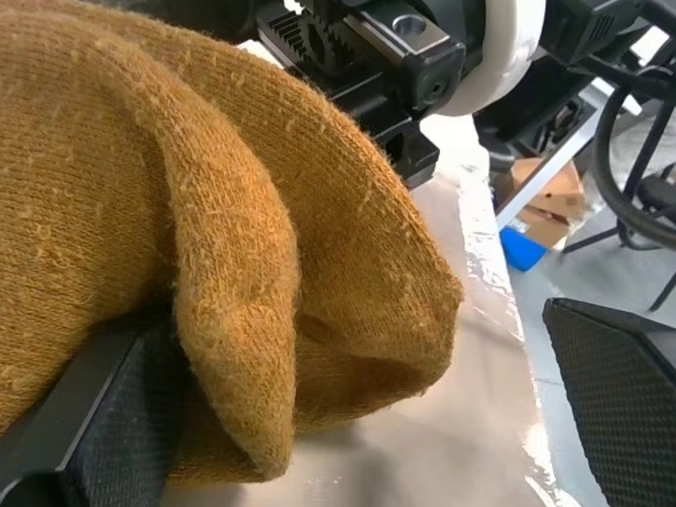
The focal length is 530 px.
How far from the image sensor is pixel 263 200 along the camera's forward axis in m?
0.074

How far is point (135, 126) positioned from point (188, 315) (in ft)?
0.086

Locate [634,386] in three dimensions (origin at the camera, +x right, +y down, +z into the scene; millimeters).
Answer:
(41, 18, 72)

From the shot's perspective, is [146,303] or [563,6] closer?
[146,303]

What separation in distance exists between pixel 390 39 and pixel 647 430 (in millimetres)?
76

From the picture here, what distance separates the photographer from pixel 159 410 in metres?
0.079

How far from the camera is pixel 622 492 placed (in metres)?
0.075

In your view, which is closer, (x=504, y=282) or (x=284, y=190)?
(x=284, y=190)

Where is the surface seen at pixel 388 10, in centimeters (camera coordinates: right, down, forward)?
(1.0, -4.6, 10.2)

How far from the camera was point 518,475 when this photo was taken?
13.2cm

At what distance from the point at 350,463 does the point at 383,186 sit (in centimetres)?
6.4

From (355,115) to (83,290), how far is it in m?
0.059

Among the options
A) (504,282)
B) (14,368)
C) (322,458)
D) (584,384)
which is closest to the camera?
(14,368)

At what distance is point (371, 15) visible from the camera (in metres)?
0.101

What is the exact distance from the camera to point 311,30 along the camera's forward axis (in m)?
0.114

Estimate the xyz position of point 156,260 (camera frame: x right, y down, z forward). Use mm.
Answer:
(-26, 1, 76)

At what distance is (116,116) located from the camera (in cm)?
7.0

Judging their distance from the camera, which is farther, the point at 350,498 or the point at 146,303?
the point at 350,498

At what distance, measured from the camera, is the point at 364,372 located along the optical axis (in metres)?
0.100

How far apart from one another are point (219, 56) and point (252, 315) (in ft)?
0.127

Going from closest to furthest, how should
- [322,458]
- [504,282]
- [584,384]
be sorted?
[584,384]
[322,458]
[504,282]

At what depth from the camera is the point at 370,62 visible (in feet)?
0.342

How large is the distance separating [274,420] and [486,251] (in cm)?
15.6
